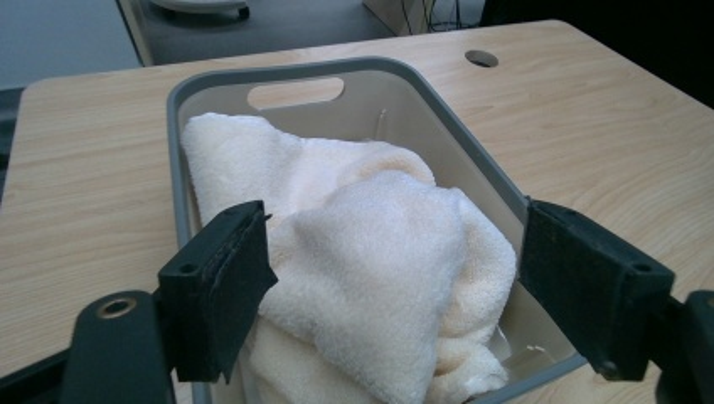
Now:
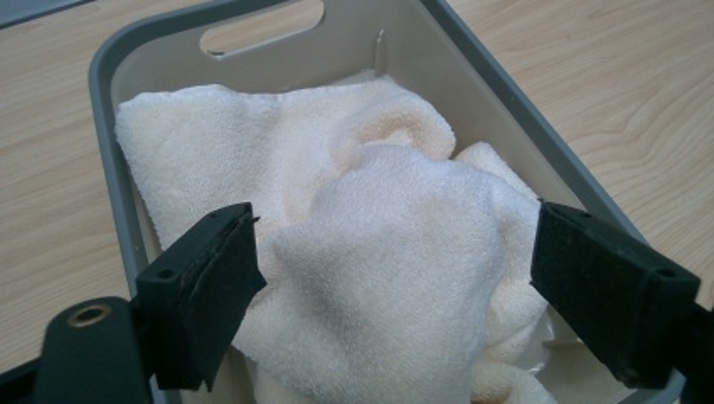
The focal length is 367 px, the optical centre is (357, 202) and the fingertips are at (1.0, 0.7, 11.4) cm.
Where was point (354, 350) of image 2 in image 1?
[351, 288]
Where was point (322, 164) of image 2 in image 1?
[330, 189]
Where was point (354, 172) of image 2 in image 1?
[359, 182]
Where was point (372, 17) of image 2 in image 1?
[378, 98]
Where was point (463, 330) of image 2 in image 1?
[433, 284]
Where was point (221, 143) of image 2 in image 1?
[260, 155]
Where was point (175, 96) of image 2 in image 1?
[232, 118]
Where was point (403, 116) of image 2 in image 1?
[397, 162]
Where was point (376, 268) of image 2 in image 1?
[373, 234]
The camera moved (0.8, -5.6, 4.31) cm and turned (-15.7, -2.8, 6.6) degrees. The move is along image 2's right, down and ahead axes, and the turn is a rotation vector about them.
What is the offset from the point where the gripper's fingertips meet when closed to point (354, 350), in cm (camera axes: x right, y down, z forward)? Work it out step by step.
Same point in image 1: (351, 288)
Lens distortion: small
With the camera's turn undone = (351, 288) rotated by (15.7, 2.8, -6.6) degrees = (373, 185)
Parallax in y = 185 - 350 = -165 px
Pixels from centre = 185 - 202 = -17 px
Depth = (focal length · move down - pixels from centre · move ahead) / parallax = (367 · (-5.6) - (-17) · 4.31) / (-165) = (-2055.2 - (-73.27)) / (-165) = -1981.93 / (-165) = 12.0 cm
Right of the camera = (x - centre x) · depth / focal length = (354 - 357) · 12.0 / 367 = -0.1 cm
Down from the camera = (y - centre y) · depth / focal length = (350 - 202) · 12.0 / 367 = 4.8 cm
From the fingertips = (right, down, depth) - fingertips = (-0.1, 4.8, 12.0) - (1.0, 0.7, 11.4) = (-1.1, 4.1, 0.6) cm
Between the fingers? no
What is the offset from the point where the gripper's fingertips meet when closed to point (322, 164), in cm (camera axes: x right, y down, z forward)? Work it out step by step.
Same point in image 1: (330, 189)
Lens distortion: small
With the camera's turn undone = (330, 189) rotated by (15.7, 2.8, -6.6) degrees = (340, 87)
Parallax in y = 87 - 164 = -77 px
Pixels from centre = 87 - 202 = -115 px
Depth = (focal length · move down - pixels from centre · move ahead) / parallax = (367 · (-5.6) - (-115) · 4.31) / (-77) = (-2055.2 - (-495.65)) / (-77) = -1559.55 / (-77) = 20.3 cm
Right of the camera = (x - centre x) · depth / focal length = (322 - 357) · 20.3 / 367 = -1.9 cm
Down from the camera = (y - centre y) · depth / focal length = (164 - 202) · 20.3 / 367 = -2.1 cm
From the fingertips = (right, down, depth) - fingertips = (-1.9, -2.1, 20.3) - (1.0, 0.7, 11.4) = (-2.9, -2.8, 8.9) cm
Between the fingers? no
